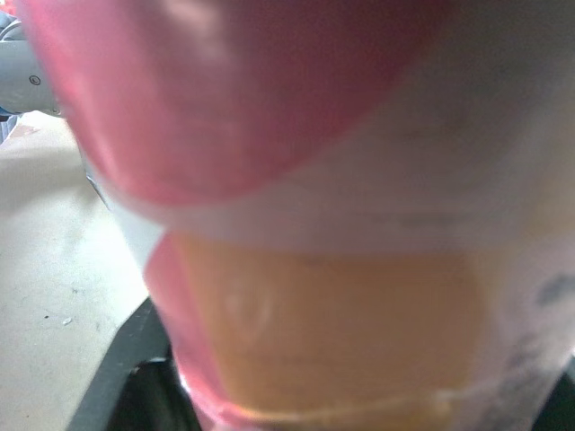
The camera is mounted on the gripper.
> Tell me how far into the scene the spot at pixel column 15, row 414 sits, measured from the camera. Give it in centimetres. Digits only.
10.2
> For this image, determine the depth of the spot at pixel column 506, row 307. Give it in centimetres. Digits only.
6.2
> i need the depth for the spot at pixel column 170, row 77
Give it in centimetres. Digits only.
5.6
